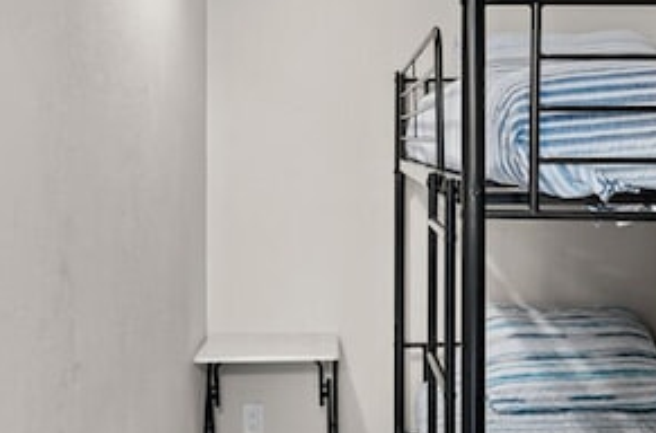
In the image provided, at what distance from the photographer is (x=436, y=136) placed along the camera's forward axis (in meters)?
2.30

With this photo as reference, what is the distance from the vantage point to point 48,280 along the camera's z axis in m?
1.71

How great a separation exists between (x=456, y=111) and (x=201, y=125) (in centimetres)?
151

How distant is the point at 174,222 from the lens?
9.72 feet

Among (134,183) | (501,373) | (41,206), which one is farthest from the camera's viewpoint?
(501,373)

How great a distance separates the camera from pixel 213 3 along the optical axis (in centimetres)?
359

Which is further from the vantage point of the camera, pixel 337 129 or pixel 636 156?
pixel 337 129

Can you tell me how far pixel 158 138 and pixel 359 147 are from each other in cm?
110

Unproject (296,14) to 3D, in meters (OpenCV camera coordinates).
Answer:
(-0.11, -0.72, 3.61)

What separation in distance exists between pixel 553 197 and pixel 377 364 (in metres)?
2.03

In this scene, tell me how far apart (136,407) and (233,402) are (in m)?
1.31

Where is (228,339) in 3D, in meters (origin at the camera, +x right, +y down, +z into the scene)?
(-0.34, 0.42, 3.60)

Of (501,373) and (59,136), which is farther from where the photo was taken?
(501,373)

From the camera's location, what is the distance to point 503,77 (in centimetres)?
200

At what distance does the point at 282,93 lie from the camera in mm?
3631

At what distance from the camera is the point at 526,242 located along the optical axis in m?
3.65

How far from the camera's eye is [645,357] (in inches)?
131

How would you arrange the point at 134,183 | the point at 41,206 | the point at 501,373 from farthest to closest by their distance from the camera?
the point at 501,373
the point at 134,183
the point at 41,206

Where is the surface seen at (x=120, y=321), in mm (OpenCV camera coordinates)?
(-450, 225, 2251)

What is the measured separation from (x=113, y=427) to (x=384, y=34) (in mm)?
1898

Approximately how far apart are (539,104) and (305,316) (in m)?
2.11

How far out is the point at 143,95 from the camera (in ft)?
8.14
